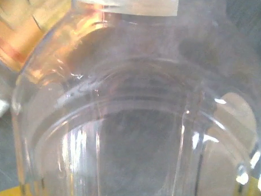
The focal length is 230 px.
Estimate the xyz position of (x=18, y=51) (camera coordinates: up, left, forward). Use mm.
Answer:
(28, 68, 136)

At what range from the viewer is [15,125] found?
0.632ft

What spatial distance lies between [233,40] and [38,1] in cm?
15.4

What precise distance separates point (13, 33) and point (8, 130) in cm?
10.3

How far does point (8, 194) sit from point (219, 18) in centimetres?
18.7

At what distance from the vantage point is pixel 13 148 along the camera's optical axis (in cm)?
20.0

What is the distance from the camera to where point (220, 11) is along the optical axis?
0.606 feet

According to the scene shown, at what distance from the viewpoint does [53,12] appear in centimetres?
13.3

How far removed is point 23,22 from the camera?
0.13 m

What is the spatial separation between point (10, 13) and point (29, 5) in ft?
0.04

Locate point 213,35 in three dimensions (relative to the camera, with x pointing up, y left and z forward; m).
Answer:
(0.052, -0.069, 0.186)

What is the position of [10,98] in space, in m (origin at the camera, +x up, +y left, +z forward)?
(0.000, 0.090, 0.167)

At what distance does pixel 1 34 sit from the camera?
0.436 feet

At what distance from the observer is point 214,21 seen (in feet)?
0.61

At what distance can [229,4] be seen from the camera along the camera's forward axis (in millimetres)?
188

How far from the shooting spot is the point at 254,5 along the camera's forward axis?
7.35 inches
